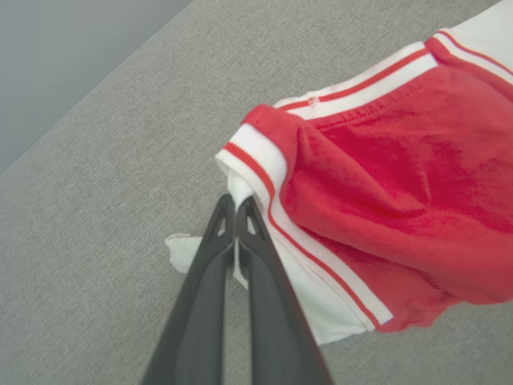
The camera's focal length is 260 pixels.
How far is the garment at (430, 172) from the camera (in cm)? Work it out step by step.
Physical size ≈ 17.2 cm
Edges: (383, 61), (486, 303)
Size in the image = √((486 - 383)² + (303 - 61)²) = 263 px
Depth = focal length · physical size / size in the image = 260 · 17.2 / 263 = 17.0 cm
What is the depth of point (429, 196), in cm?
16.1
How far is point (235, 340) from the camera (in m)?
0.183
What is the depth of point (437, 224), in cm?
15.4
